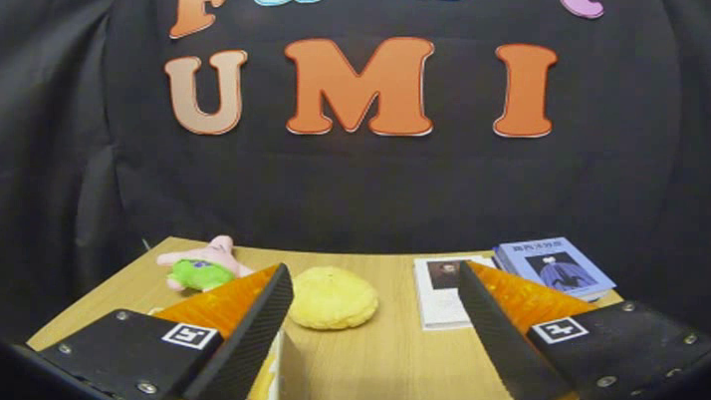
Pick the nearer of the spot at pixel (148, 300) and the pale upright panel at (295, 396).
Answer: pale upright panel at (295, 396)
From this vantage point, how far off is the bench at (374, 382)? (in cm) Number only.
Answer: 45.3
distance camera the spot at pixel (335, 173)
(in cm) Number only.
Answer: 93.1
